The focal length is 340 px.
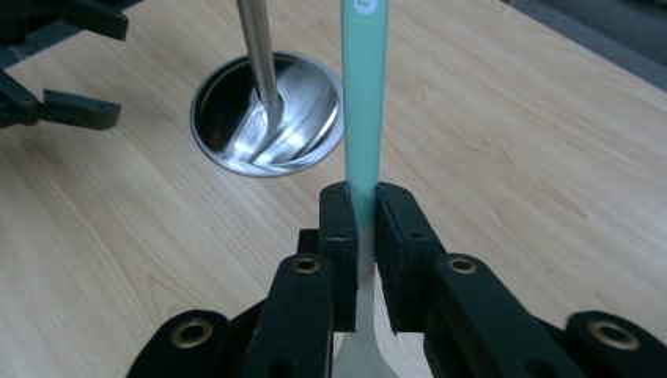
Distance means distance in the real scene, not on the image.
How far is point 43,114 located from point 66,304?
0.132 metres

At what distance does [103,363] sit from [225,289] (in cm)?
8.9

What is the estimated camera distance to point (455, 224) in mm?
276

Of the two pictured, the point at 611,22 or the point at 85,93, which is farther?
the point at 611,22

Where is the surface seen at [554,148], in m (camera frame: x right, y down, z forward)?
(0.203, -0.037, 0.311)

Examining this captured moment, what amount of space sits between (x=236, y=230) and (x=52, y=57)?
27.8cm

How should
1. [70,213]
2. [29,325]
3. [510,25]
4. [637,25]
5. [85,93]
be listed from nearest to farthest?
[29,325] → [70,213] → [85,93] → [510,25] → [637,25]

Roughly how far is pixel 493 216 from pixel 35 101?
0.330 metres

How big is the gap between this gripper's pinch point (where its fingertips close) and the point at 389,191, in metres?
0.017

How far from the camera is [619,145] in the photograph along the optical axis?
31.5 cm

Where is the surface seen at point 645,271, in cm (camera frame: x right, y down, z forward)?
(24.2, 6.4, 26.3)

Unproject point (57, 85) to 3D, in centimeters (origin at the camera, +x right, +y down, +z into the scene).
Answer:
(-26.7, -10.0, 32.9)

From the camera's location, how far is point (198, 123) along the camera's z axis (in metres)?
0.308

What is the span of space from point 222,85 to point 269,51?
8.9 cm

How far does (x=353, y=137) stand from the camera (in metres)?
0.092

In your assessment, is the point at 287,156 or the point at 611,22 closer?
the point at 287,156

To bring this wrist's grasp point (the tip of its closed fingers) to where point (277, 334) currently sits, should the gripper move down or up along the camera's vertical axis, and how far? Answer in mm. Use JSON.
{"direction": "down", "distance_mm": 16}

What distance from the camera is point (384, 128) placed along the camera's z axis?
316mm

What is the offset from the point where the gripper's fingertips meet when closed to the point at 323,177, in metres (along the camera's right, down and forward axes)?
(-0.017, -0.016, 0.179)

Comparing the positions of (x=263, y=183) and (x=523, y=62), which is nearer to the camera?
(x=263, y=183)

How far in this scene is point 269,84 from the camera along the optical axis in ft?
0.935

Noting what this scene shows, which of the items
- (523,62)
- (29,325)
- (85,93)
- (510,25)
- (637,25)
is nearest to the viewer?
(29,325)

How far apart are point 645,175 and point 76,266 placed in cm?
47.6

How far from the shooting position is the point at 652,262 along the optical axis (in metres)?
0.266

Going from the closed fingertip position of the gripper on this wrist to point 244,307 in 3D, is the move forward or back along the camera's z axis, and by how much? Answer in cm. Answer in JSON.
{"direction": "forward", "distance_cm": 13.0}

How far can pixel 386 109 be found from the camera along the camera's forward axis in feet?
1.069

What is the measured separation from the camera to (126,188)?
0.924ft
